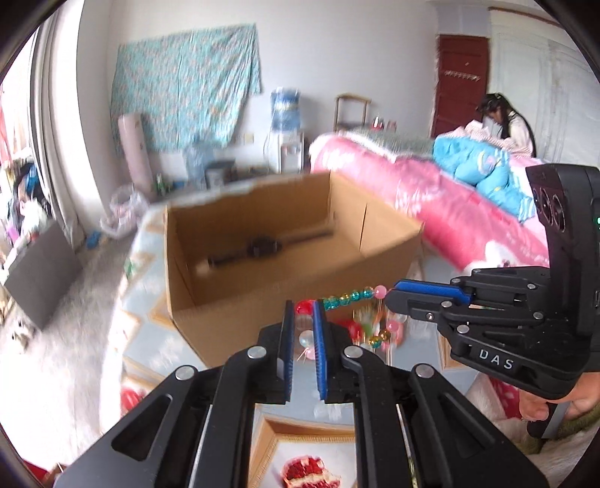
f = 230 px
Input: Can you tell how far the point at (273, 290) is from the camera? (Unit: cm) Digits only.
Output: 19.0
Input: The point at (244, 305) and the point at (345, 400): which of them is farther from the lens?
Output: point at (244, 305)
Input: Work out how far the point at (156, 168) is from the camera's viewpoint. (Unit: cm) Digits only.
Output: 167.8
Input: Give me the depth of the point at (331, 384). (Unit: cm) Digits only.
Output: 7.1
Input: What distance is the point at (360, 64) from the camera at? (Unit: cm) Digits only.
Output: 169.2
Input: how far is the point at (360, 64) from the point at (331, 384) in real life
(Unit: cm) Digits only.
Output: 260.3
Input: What's the camera depth reading for the point at (150, 350)? (Unit: cm) Digits only.
Output: 24.4
Input: How long would a straight line from the point at (150, 350) to the point at (244, 305) be? (Unit: cm) Digits only.
Output: 18.9
